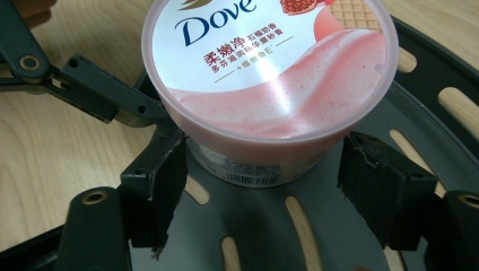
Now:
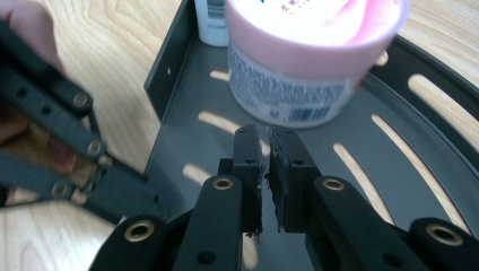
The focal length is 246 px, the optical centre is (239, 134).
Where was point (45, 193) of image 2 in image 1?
moved
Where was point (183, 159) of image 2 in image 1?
hidden
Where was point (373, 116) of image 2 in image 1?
[392, 133]
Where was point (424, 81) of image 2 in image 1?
[458, 95]
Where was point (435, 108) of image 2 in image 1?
[469, 128]
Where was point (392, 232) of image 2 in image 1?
on the gripper
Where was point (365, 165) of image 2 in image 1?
hidden
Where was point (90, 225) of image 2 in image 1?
hidden
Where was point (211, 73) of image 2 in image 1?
hidden
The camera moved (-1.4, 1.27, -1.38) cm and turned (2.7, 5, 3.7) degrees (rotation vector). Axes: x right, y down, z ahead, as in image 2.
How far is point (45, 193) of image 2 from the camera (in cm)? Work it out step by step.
Match in image 1: it moved, so can't triangulate
Estimated depth ≈ 9.6 cm
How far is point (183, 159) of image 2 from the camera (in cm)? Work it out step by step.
Match in image 1: hidden, so can't triangulate
Estimated depth ≈ 15.5 cm
